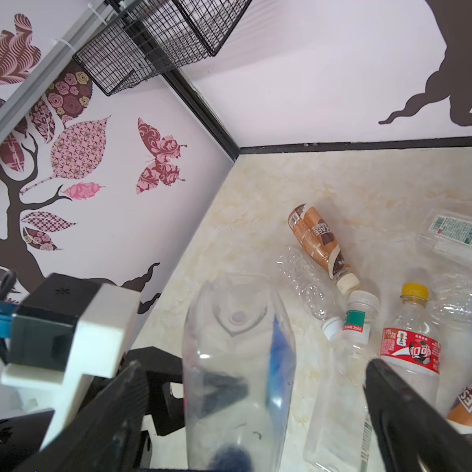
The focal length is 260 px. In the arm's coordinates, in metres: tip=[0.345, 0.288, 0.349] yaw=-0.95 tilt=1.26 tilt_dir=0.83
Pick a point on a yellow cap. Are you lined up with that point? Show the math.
Yellow cap: at (411, 289)
Going straight down, the gripper lands at: (406, 442)
Gap right in the image ≈ 0.065 m
Gap up in the image ≈ 0.141 m
Image right, in the arm's axes = (cos(yaw), sin(yaw)) = (cos(-0.95), sin(-0.95)) = (0.582, -0.813)
Image up, in the arm's axes = (-sin(yaw), cos(yaw)) = (0.813, 0.582)
Move = gap right × image right + gap up × image up = 0.065 × (0.582, -0.813) + 0.141 × (0.813, 0.582) = (0.152, 0.029) m
Target = tip + move = (0.345, 0.288) + (0.152, 0.029) = (0.497, 0.317) m
Distance to move = √(0.152² + 0.029²) = 0.155 m
Lined up (within 0.02 m)? 0.155 ≥ 0.02, so no
